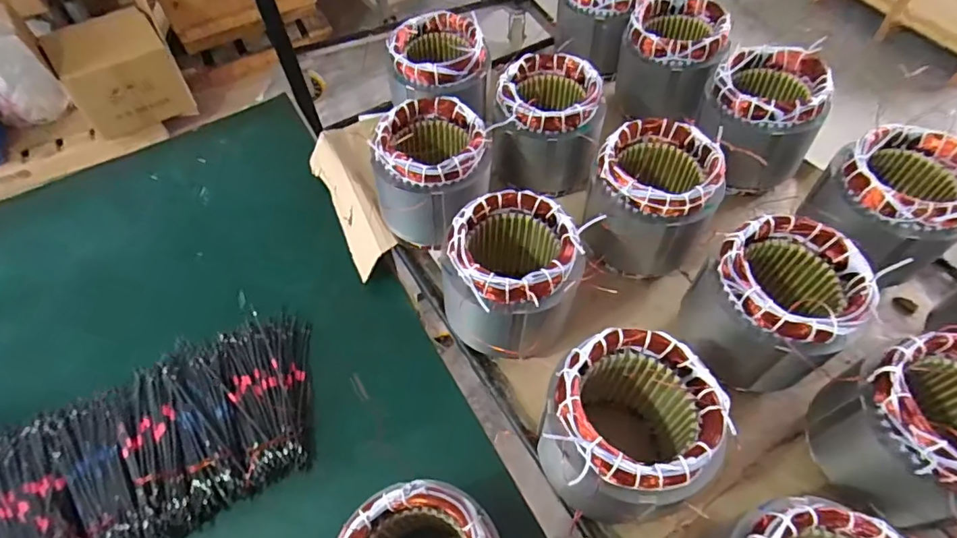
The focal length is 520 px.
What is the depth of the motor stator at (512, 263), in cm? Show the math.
Opposite edges: (512, 189), (512, 358)
True span ≈ 19.6 cm
Span in the image = 358 - 189 = 169 px
Depth = focal length × true span / span in the image = 520 × 19.6 / 169 = 60.3 cm
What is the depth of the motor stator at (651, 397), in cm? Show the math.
Opposite edges: (540, 424), (734, 426)
True span ≈ 18.3 cm
Span in the image = √((734 - 540)² + (426 - 424)²) = 194 px
Depth = focal length × true span / span in the image = 520 × 18.3 / 194 = 49.1 cm
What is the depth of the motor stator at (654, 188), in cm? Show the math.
Opposite edges: (654, 118), (654, 278)
True span ≈ 20.5 cm
Span in the image = 278 - 118 = 160 px
Depth = focal length × true span / span in the image = 520 × 20.5 / 160 = 66.6 cm
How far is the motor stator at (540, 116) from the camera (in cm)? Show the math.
Opposite edges: (554, 52), (555, 197)
True span ≈ 21.1 cm
Span in the image = √((555 - 554)² + (197 - 52)²) = 145 px
Depth = focal length × true span / span in the image = 520 × 21.1 / 145 = 75.7 cm
